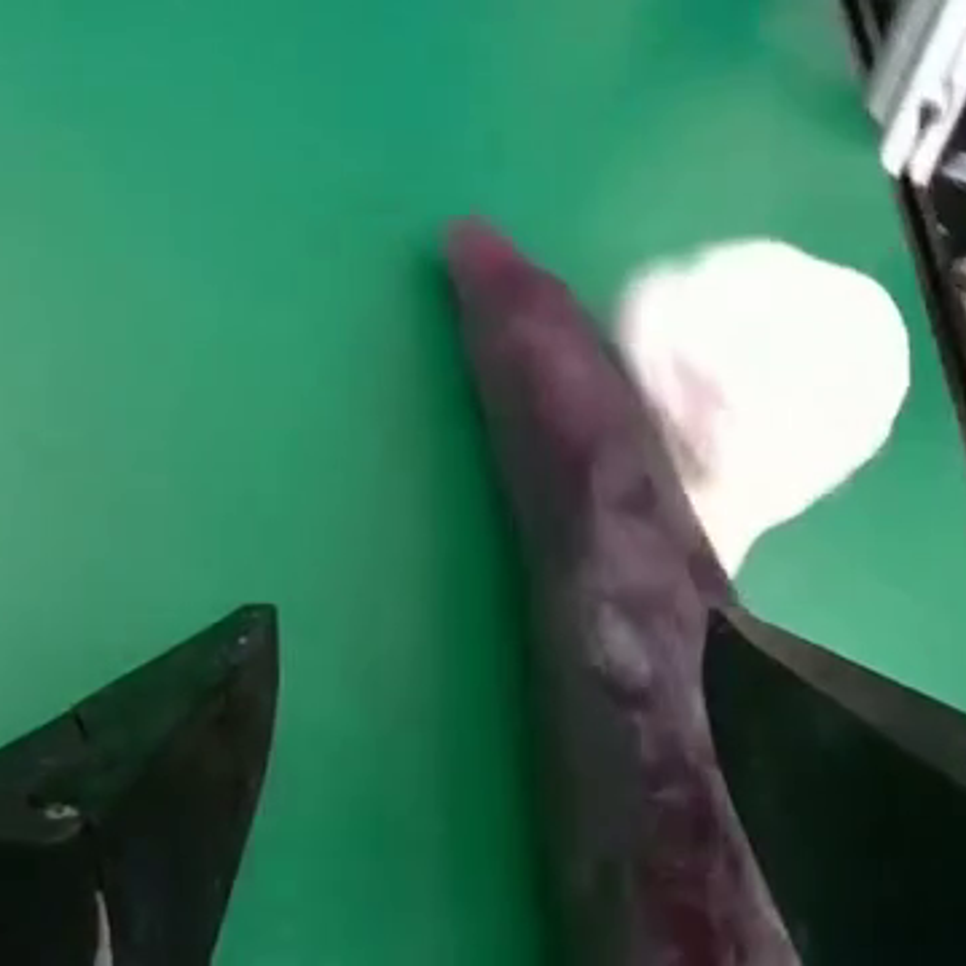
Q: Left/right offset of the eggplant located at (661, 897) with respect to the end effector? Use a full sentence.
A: The TCP must translate sideways to align with the eggplant located at (661, 897), by 27 mm to the right.
